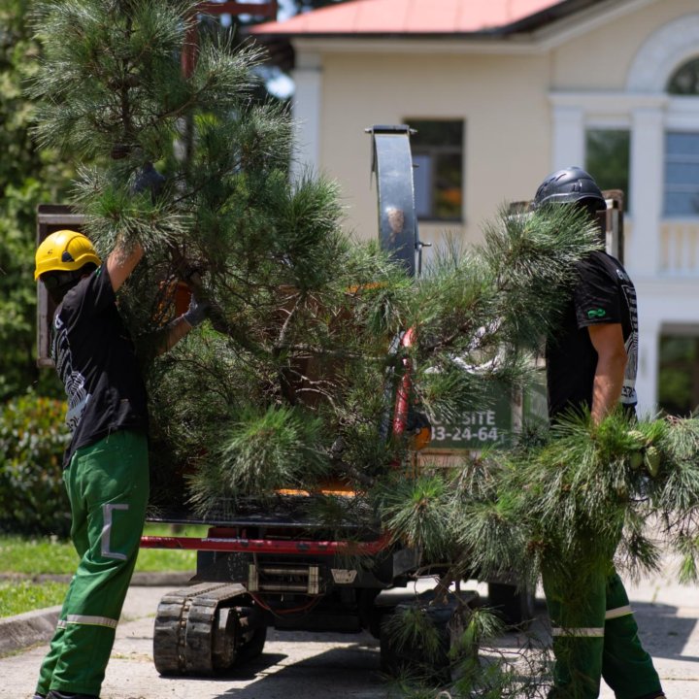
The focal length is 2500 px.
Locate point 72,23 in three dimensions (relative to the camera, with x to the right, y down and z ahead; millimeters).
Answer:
(-1077, -1265, 9703)

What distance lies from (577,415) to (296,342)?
1438 millimetres

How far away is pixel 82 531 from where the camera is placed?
10.2 metres

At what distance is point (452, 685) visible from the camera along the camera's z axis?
944cm

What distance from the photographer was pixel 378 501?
378 inches

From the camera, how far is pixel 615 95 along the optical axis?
38344 mm

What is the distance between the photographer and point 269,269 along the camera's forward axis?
9.91 metres

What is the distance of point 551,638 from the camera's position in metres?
9.62

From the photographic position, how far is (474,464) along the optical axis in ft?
30.5

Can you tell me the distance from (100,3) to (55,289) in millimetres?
1199

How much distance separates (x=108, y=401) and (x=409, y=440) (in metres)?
1.22

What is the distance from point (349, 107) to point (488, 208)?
8.98 feet

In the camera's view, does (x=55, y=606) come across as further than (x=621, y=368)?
Yes

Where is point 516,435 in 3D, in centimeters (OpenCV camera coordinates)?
(64, 33, 959)

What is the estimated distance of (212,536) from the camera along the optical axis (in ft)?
36.9

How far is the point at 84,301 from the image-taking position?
31.7ft

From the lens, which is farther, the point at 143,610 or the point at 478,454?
the point at 143,610

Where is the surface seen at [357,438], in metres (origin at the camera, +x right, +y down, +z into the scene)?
(0.03, 0.36, 10.08)

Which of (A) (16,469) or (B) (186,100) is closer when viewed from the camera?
(B) (186,100)

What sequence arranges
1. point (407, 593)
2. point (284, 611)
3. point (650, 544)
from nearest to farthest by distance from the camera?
point (650, 544) < point (284, 611) < point (407, 593)

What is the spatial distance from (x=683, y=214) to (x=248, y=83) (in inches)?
1158

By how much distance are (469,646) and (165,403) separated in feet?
6.69

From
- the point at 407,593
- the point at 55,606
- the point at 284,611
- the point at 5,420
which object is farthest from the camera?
the point at 5,420
